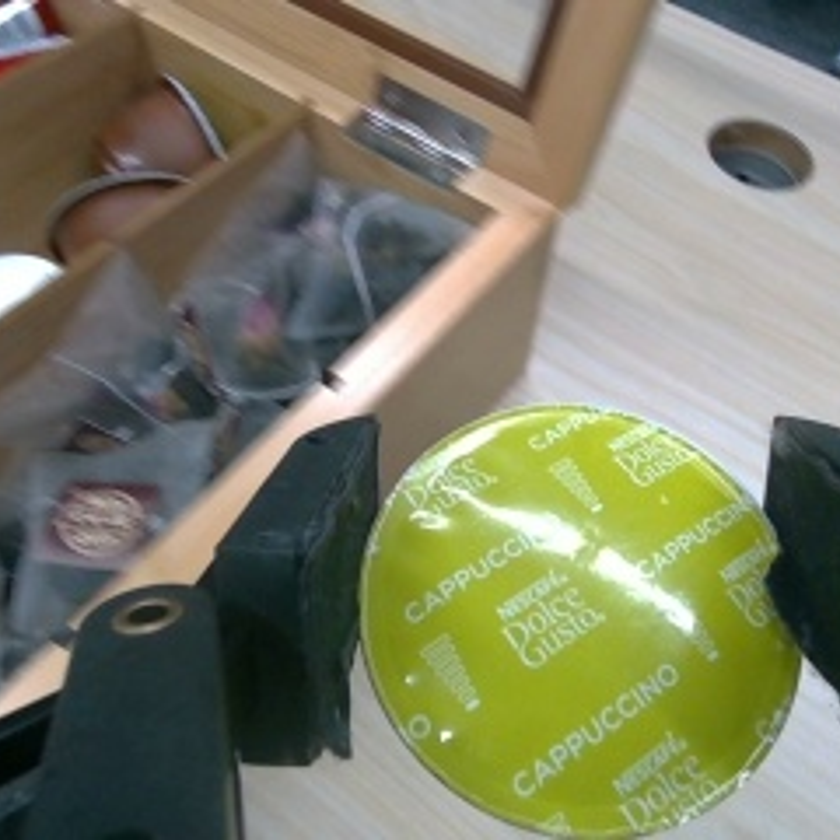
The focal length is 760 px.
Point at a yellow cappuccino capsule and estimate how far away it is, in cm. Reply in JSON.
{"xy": [582, 652], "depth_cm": 7.4}
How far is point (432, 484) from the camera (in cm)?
8.4
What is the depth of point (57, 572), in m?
0.152
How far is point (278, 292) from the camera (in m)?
0.192
